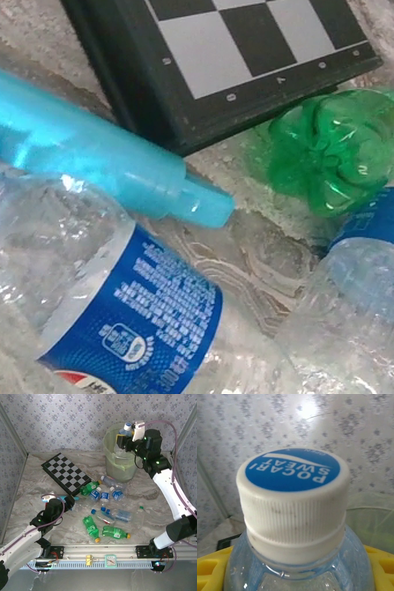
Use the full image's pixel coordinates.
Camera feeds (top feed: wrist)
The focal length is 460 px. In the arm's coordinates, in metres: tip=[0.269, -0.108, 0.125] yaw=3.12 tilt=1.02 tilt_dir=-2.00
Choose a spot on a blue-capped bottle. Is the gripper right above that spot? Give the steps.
Blue-capped bottle: at (89, 276)
Spot straight below the gripper: (90, 324)
Offset right in the image ≈ -0.002 m
Offset up in the image ≈ 0.014 m
Image right, in the arm's axes = (cos(yaw), sin(yaw)) = (cos(3.12), sin(3.12)) = (-1.000, 0.022)
Image up, in the arm's axes = (-sin(yaw), cos(yaw)) = (-0.022, -1.000)
Move = offset right × image right + offset up × image up = -0.002 × (-1.000, 0.022) + 0.014 × (-0.022, -1.000) = (0.002, -0.014) m
Target = tip + move = (0.269, -0.108) + (0.002, -0.014) = (0.271, -0.122) m
Distance to move = √(0.002² + (-0.014)²) = 0.014 m
Lined up (within 0.02 m)? 0.014 < 0.02, so yes
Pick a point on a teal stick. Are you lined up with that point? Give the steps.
Teal stick: at (20, 120)
Spot straight below the gripper: (90, 324)
Offset right in the image ≈ -0.028 m
Offset up in the image ≈ 0.070 m
Image right, in the arm's axes = (cos(yaw), sin(yaw)) = (cos(3.12), sin(3.12)) = (-1.000, 0.022)
Image up, in the arm's axes = (-sin(yaw), cos(yaw)) = (-0.022, -1.000)
Move = offset right × image right + offset up × image up = -0.028 × (-1.000, 0.022) + 0.070 × (-0.022, -1.000) = (0.026, -0.071) m
Target = tip + move = (0.269, -0.108) + (0.026, -0.071) = (0.295, -0.179) m
Distance to move = √(0.026² + (-0.071)²) = 0.076 m
Lined up (within 0.02 m)? 0.076 ≥ 0.02, so no
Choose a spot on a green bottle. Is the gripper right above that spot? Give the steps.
Green bottle: at (343, 143)
Spot straight below the gripper: (90, 324)
Offset right in the image ≈ 0.111 m
Offset up in the image ≈ 0.081 m
Image right, in the arm's axes = (cos(yaw), sin(yaw)) = (cos(3.12), sin(3.12)) = (-1.000, 0.022)
Image up, in the arm's axes = (-sin(yaw), cos(yaw)) = (-0.022, -1.000)
Move = offset right × image right + offset up × image up = 0.111 × (-1.000, 0.022) + 0.081 × (-0.022, -1.000) = (-0.113, -0.079) m
Target = tip + move = (0.269, -0.108) + (-0.113, -0.079) = (0.156, -0.187) m
Distance to move = √((-0.113)² + (-0.079)²) = 0.138 m
Lined up (within 0.02 m)? 0.138 ≥ 0.02, so no
